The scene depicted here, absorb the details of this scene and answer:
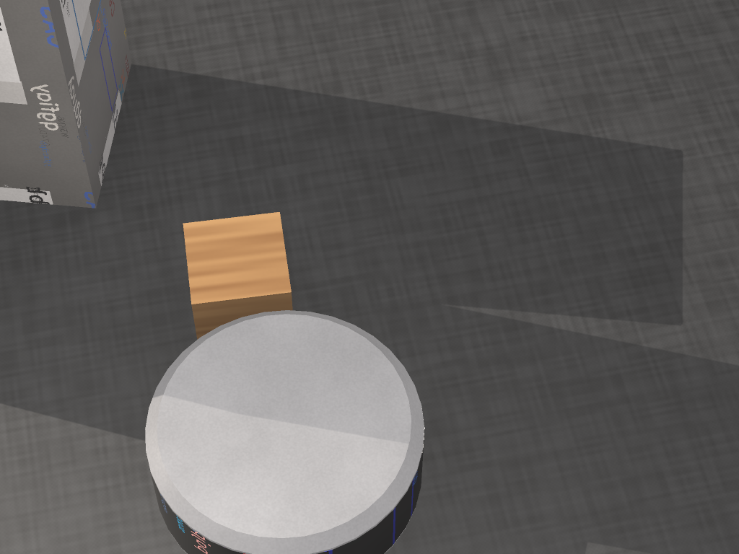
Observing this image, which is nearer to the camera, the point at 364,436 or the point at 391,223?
the point at 364,436

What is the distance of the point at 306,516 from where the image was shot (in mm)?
486

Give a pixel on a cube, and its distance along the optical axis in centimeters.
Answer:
(236, 269), 53.8 centimeters

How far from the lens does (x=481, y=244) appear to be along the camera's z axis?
0.58 meters

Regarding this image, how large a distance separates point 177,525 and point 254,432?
0.118 ft

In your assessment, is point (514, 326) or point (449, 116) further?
point (449, 116)

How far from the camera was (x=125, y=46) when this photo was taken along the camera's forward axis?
0.61 m

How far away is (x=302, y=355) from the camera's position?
0.52 metres

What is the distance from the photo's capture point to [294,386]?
51.0cm

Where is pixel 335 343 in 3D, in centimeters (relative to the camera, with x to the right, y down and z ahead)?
(-1.1, 2.1, 51.9)

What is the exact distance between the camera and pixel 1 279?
1.884 feet

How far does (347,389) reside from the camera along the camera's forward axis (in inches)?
20.07

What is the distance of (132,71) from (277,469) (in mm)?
198

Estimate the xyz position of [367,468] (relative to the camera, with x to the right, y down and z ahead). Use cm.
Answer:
(-0.1, 5.7, 49.5)

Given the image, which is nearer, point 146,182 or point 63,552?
point 63,552

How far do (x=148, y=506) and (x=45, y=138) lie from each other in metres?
0.13

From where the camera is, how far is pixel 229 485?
1.613 ft

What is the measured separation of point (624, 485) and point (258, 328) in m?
0.13
